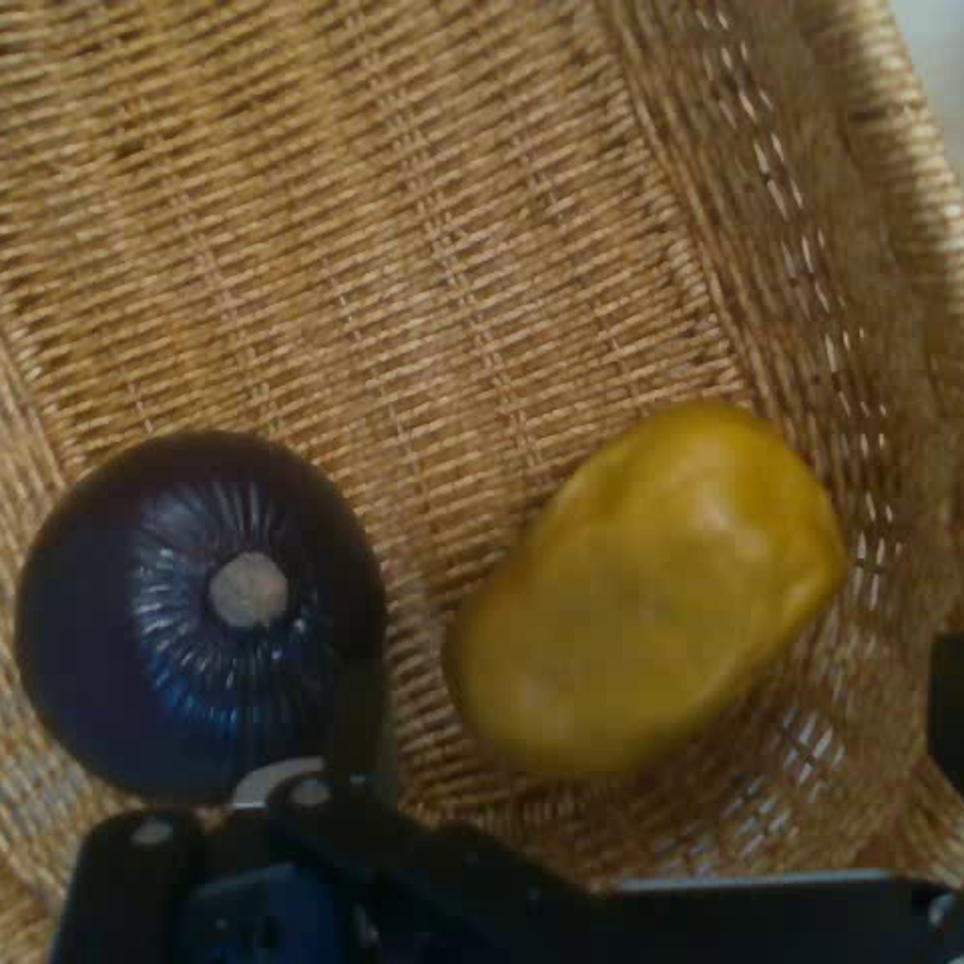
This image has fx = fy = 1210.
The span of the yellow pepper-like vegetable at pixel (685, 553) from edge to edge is 2.2 in.
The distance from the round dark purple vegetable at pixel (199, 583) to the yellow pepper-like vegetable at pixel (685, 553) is 3.8 in.
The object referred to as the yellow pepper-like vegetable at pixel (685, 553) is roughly 3.6 in long.
